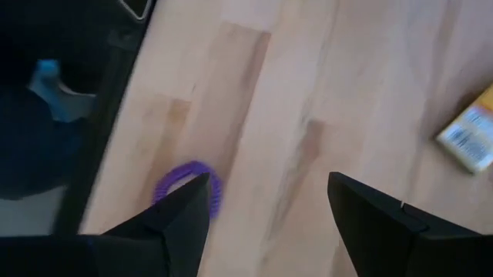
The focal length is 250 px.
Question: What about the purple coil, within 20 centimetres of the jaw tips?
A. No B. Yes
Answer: B.

